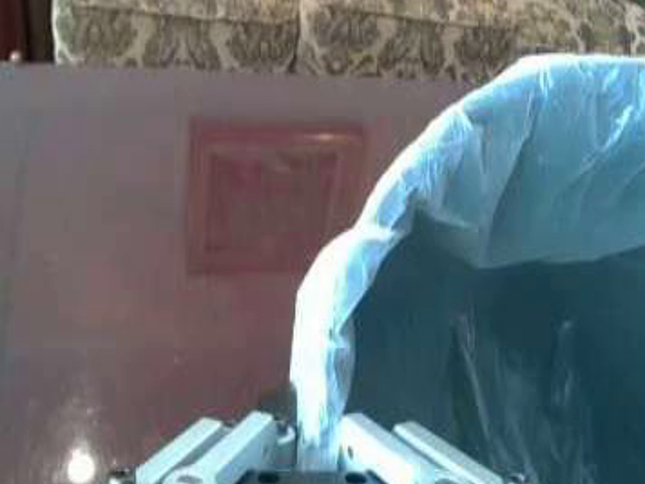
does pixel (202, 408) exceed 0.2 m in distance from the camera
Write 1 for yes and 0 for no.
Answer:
1
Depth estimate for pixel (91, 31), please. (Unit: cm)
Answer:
120.4 cm or so.
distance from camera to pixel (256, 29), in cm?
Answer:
It's 131.4 cm away.
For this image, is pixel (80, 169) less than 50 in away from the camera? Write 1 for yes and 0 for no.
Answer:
1
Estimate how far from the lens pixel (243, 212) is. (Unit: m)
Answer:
Looks like 0.737 m.
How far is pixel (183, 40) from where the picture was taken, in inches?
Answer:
Its depth is about 49.9 in.
